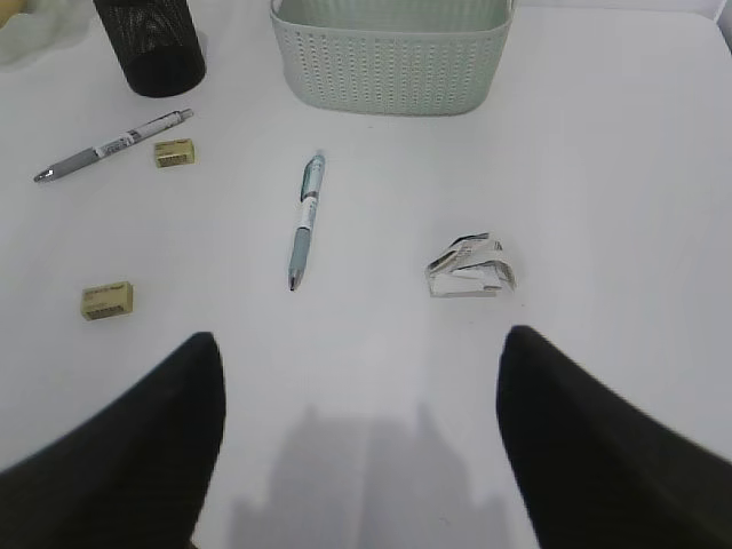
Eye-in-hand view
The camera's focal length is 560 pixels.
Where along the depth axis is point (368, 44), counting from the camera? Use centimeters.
45.6 centimeters
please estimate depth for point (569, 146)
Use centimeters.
48.5 centimeters
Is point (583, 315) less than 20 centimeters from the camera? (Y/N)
N
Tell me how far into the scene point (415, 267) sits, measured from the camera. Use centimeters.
41.0 centimeters
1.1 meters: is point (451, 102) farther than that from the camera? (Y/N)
N
